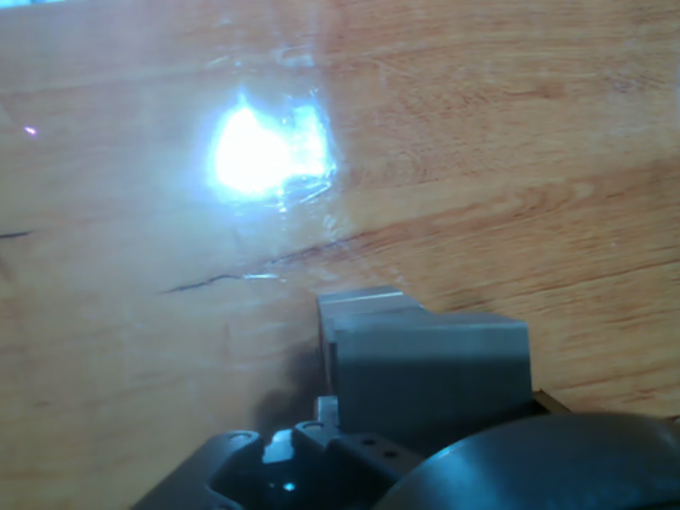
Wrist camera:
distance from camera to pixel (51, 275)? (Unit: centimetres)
47.4 centimetres, roughly.
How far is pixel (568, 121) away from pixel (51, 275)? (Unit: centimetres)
About 41.1 centimetres apart.
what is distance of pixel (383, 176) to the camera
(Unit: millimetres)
About 494 millimetres.
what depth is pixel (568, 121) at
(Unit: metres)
About 0.505 metres.
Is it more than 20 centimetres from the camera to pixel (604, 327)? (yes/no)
Yes
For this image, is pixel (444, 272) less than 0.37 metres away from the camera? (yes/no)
No
